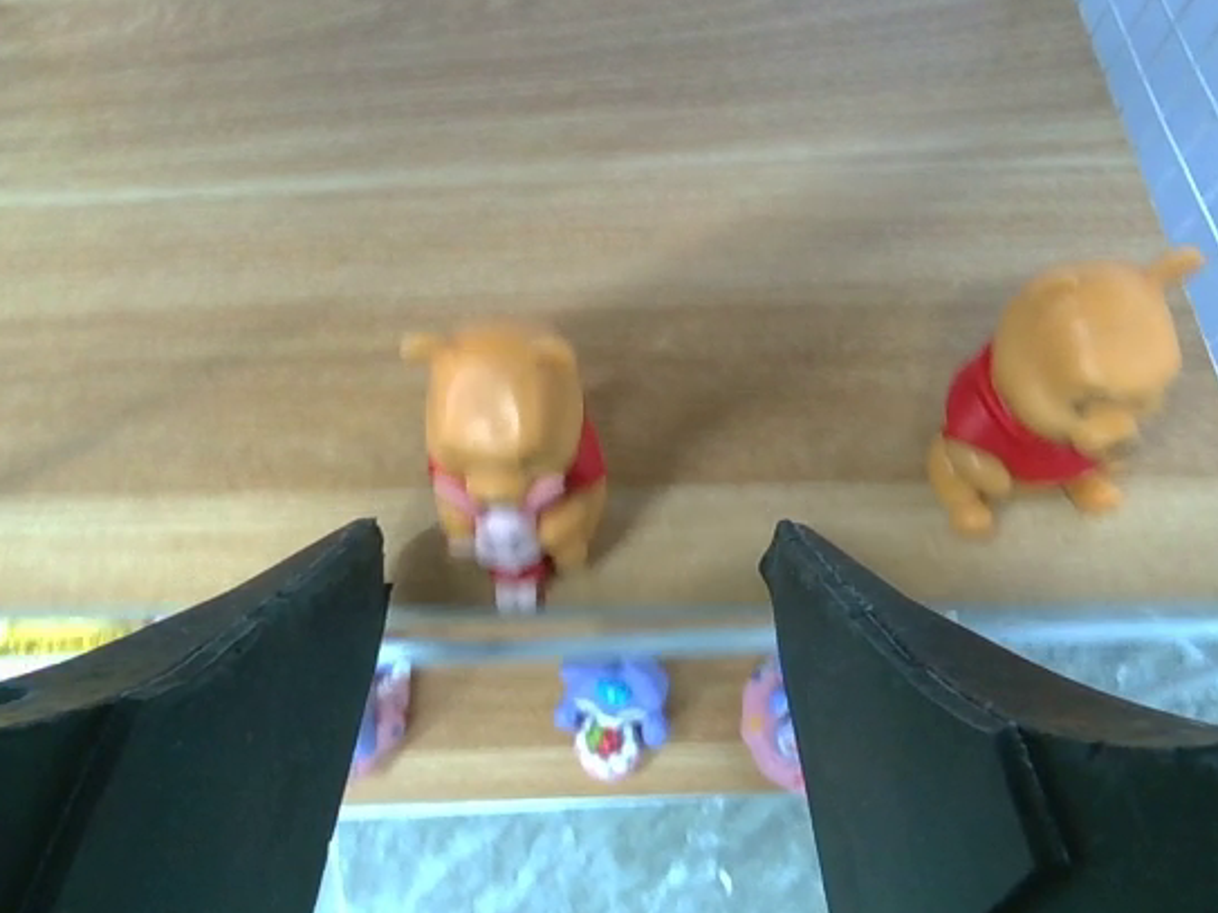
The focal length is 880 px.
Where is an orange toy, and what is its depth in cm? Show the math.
Location: (1080, 360)
Endpoints: (984, 347), (1140, 420)
Span in pixels = sqrt((1140 - 984)^2 + (420 - 347)^2) = 172 px
Real span: about 2.4 cm
Distance from the camera = focal length * real span / span in pixels = 880 * 2.4 / 172 = 12.3 cm
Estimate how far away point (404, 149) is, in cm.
20.7
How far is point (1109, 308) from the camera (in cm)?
11.9
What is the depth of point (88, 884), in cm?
6.6
